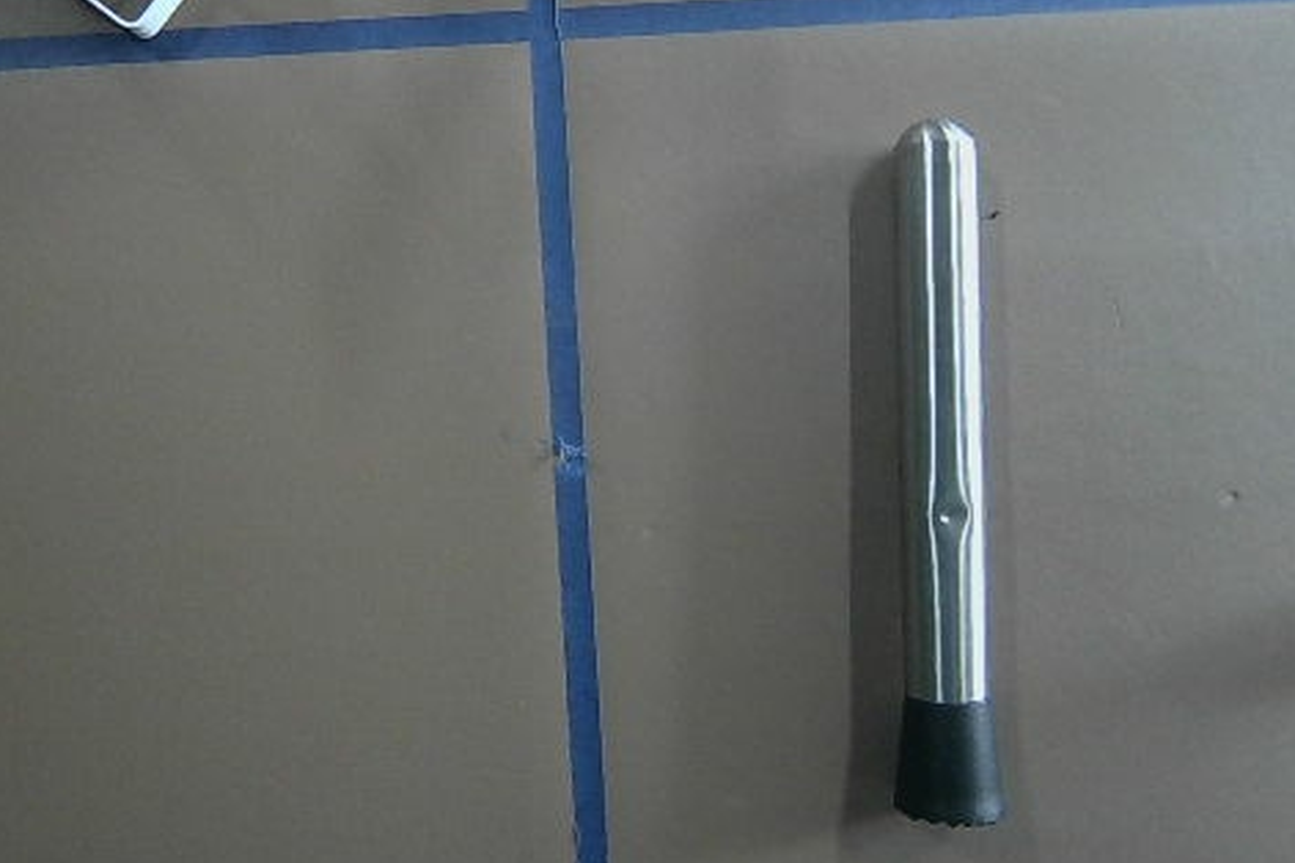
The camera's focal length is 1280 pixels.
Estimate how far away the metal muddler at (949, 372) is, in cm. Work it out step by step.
True span ≈ 20.7 cm
Endpoints: (949, 122), (949, 823)
Apparent span = 823 - 122 = 701 px
Distance from the camera = focal length × true span / apparent span = 1280 × 20.7 / 701 = 37.8 cm
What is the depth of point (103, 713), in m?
0.39
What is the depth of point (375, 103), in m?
0.40
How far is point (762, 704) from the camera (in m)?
0.40
